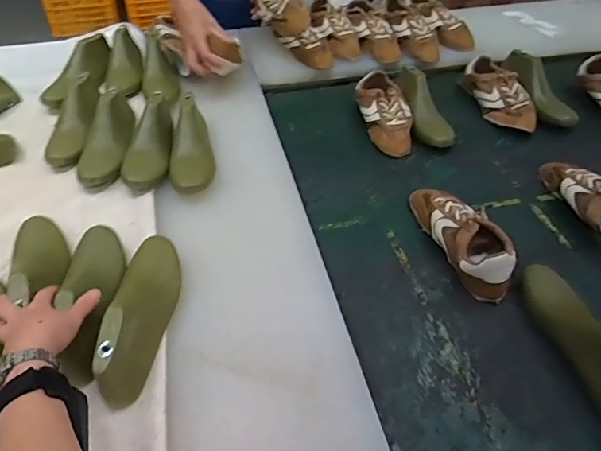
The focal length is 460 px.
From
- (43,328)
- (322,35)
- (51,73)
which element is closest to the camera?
(43,328)

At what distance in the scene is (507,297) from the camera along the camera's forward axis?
70.9 cm

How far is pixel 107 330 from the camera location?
1.603 ft

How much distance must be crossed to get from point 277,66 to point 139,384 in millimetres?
792

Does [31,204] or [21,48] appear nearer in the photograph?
[31,204]

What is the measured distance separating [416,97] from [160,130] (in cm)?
52.5

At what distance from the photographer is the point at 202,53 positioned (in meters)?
0.866

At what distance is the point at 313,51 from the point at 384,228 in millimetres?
489

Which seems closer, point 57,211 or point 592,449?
point 592,449

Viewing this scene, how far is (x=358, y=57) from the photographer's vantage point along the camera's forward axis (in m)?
1.073

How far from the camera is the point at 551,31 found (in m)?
1.294

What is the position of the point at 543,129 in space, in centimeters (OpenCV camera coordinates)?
(50.0, -20.2, 102.7)

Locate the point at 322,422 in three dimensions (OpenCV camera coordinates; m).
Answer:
(0.023, 0.223, 0.530)

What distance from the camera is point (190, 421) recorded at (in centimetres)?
51.0

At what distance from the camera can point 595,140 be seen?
100.6 centimetres

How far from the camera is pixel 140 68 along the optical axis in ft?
3.154

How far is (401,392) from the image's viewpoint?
0.599 metres

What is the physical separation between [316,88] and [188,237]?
57.6 centimetres

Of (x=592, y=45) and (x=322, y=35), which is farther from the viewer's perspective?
(x=592, y=45)

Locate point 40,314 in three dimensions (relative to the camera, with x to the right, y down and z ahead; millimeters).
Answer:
(-276, 95, 458)

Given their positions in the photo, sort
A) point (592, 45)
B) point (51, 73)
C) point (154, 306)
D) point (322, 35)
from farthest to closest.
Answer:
point (592, 45)
point (322, 35)
point (51, 73)
point (154, 306)

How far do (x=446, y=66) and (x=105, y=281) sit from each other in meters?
0.928

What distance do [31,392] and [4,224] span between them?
42.1cm
